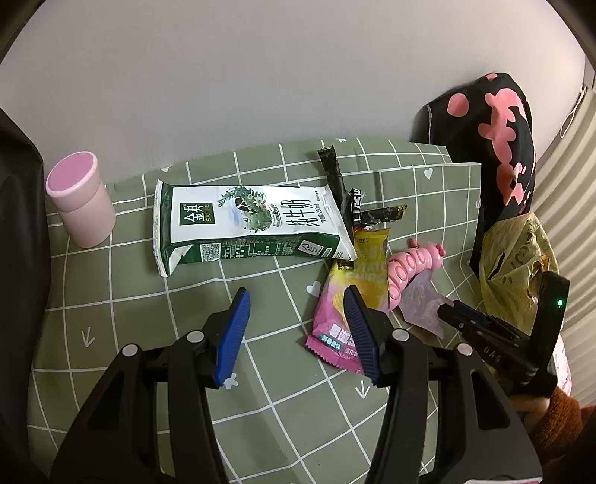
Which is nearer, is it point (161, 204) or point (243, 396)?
point (243, 396)

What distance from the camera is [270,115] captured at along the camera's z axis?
19.4cm

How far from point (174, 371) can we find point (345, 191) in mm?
212

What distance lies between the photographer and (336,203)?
0.729ft

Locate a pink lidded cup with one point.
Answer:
(80, 198)

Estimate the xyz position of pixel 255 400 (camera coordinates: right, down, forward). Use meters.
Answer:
(-0.027, 0.107, 0.122)

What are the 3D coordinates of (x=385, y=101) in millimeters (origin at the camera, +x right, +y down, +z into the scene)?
(105, -164, 221)

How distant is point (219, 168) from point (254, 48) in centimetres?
11.6

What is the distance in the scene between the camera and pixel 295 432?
0.115 m

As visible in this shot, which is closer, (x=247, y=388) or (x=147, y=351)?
(x=147, y=351)

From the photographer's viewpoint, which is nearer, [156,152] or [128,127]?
[128,127]

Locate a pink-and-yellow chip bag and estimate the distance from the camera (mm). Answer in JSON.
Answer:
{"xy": [368, 271], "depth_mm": 193}

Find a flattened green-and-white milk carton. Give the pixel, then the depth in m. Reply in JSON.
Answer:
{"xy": [249, 223], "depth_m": 0.161}

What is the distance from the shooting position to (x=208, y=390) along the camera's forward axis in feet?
0.381

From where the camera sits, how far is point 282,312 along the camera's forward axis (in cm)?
16.9

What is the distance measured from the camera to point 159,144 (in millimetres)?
168

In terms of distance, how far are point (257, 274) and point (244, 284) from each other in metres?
0.015

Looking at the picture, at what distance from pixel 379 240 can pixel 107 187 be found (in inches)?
10.55

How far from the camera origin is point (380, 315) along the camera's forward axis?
9.0cm

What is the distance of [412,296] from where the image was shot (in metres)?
0.222
